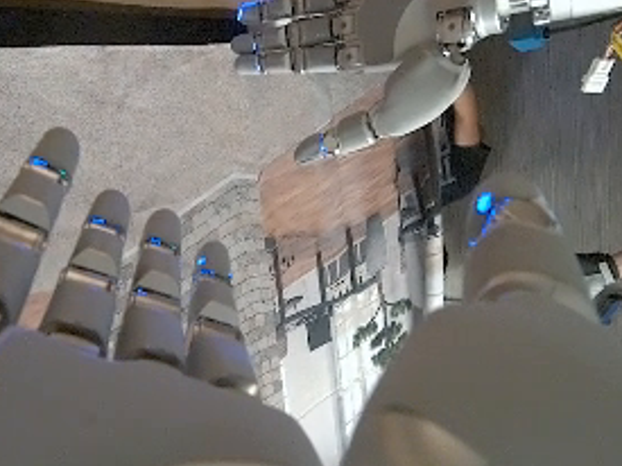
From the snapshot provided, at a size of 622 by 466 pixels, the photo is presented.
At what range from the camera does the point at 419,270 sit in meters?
1.163

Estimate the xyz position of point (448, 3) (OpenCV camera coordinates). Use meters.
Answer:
(0.084, -0.133, 0.331)

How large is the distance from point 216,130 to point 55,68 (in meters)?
0.240

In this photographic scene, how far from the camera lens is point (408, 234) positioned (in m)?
1.142

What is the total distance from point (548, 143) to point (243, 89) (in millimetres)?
1480

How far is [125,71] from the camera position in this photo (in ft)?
2.050

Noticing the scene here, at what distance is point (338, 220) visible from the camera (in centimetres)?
95.8

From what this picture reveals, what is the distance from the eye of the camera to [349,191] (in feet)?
3.212

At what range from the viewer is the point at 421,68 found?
34.1 cm

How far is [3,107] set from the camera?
51.9 cm

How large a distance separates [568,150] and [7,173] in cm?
183.5

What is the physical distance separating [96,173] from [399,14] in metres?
0.419

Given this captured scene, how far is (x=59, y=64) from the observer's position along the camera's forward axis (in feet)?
1.842

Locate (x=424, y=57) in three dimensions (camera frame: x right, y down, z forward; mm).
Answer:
(71, -106, 341)

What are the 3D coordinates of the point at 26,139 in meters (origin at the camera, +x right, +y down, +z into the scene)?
(-0.327, -0.099, 0.537)

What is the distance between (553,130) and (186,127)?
1590mm

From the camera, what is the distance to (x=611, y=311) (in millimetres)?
1854
